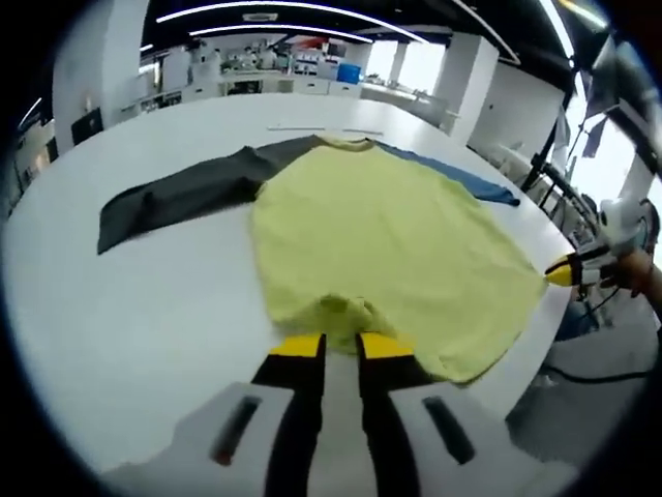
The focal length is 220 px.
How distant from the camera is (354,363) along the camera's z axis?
0.13 metres

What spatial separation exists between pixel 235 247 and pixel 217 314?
0.222 feet

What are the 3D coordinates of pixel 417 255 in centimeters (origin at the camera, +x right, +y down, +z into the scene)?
(8.0, 1.1, 21.5)

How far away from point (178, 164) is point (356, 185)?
0.981ft

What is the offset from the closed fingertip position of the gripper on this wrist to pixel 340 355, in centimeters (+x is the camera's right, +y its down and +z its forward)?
(0.3, 2.6, 1.2)

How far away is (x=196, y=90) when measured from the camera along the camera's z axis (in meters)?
1.38

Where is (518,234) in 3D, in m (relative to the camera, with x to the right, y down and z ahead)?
(0.340, -0.018, 0.311)

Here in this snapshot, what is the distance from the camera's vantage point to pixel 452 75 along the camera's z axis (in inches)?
111.09

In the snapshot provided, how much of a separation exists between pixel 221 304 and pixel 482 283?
258mm

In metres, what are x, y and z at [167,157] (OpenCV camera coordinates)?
(-0.321, -0.160, 0.287)

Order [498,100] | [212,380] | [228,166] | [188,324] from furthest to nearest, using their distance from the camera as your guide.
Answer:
[498,100]
[228,166]
[188,324]
[212,380]

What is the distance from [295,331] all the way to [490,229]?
0.32 metres

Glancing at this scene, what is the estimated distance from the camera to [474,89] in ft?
8.95

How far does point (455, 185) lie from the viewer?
0.34 m

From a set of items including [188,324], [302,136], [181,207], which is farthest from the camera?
[302,136]

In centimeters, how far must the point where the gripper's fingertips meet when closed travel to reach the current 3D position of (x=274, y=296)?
5.9

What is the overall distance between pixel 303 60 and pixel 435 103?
400.0 cm

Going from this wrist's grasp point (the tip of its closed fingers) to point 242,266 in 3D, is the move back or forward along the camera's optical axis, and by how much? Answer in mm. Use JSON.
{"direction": "forward", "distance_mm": 48}

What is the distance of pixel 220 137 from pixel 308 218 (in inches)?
12.63

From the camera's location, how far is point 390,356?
86mm

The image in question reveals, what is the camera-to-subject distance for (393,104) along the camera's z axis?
253.0 cm

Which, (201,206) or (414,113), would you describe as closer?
(201,206)

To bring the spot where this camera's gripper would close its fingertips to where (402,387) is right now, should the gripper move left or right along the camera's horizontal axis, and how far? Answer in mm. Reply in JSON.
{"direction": "right", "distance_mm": 25}

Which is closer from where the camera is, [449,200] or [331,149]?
[449,200]

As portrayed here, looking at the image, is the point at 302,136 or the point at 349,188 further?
the point at 302,136

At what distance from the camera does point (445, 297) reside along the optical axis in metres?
0.18

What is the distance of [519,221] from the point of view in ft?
1.17
